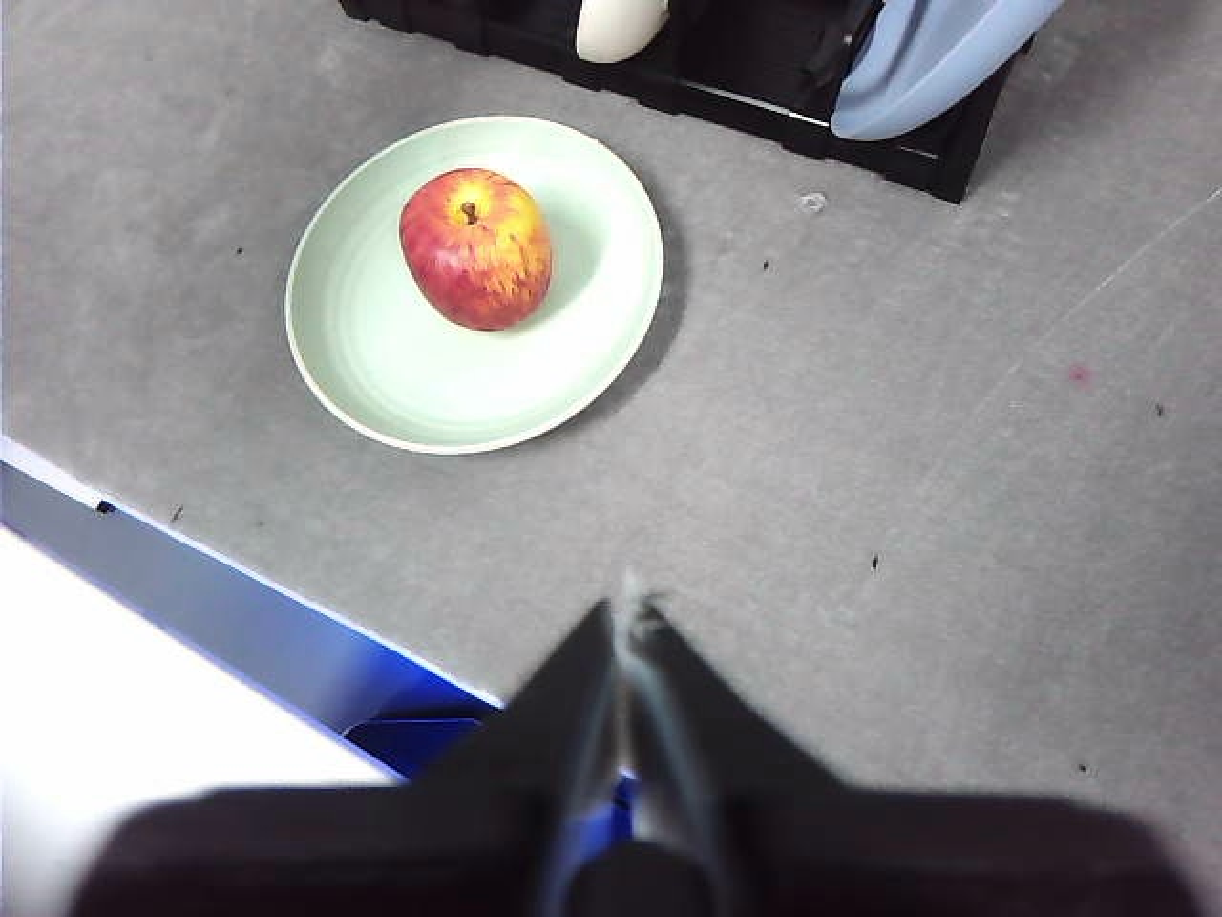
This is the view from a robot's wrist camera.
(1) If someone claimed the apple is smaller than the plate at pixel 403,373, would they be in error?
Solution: no
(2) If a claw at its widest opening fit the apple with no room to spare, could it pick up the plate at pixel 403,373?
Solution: no
